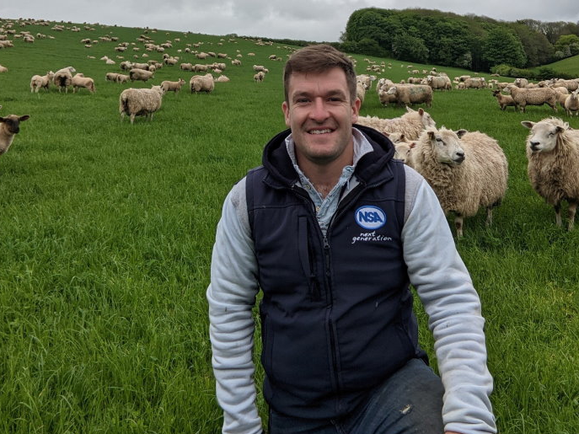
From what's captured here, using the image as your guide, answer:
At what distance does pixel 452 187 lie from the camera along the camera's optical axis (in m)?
5.42

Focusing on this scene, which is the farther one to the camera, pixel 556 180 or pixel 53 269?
pixel 556 180

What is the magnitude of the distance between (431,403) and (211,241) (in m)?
3.51

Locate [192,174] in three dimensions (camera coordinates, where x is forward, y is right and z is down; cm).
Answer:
(752, -175, -78)

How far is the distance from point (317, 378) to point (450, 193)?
444 centimetres

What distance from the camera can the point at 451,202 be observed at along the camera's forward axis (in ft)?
17.9

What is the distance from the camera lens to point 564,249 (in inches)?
185

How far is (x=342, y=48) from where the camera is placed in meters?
66.2

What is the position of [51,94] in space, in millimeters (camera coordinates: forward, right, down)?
(17723, -10019, -5153)

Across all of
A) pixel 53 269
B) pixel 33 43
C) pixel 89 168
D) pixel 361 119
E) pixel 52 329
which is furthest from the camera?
pixel 33 43

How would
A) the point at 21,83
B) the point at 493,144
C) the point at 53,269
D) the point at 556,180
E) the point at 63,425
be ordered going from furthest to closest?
the point at 21,83 → the point at 493,144 → the point at 556,180 → the point at 53,269 → the point at 63,425

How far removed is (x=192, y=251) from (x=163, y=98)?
16.2 m

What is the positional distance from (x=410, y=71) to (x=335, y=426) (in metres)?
41.6

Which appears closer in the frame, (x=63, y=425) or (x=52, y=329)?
(x=63, y=425)

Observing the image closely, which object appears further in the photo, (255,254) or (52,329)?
(52,329)

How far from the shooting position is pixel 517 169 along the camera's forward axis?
8.13 m

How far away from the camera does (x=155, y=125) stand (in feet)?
41.4

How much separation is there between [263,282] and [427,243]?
0.68 meters

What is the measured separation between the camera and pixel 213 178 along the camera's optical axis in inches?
289

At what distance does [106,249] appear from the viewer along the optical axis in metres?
4.38

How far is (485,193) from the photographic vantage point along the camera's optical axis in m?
5.77

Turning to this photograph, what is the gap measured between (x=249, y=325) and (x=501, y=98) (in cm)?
1943

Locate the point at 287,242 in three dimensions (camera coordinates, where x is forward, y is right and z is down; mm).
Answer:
(1616, -6, 99)
